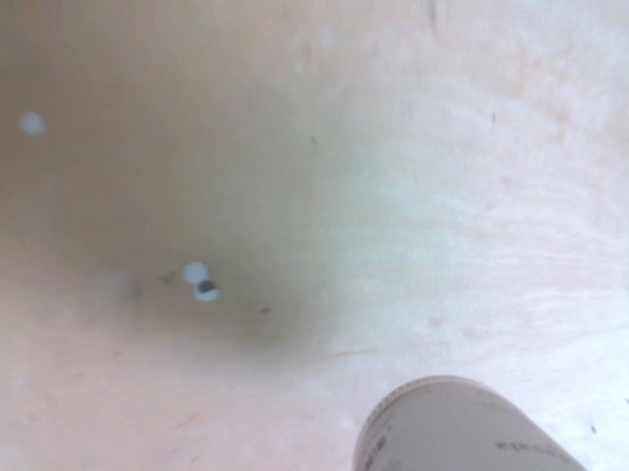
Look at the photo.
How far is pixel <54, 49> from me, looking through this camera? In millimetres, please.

218 millimetres

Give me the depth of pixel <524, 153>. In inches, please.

8.7 inches

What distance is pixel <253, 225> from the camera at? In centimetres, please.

22.0 centimetres

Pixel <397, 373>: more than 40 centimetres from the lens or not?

no

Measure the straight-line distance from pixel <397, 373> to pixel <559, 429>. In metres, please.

0.063 metres

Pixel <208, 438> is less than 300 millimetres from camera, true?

yes

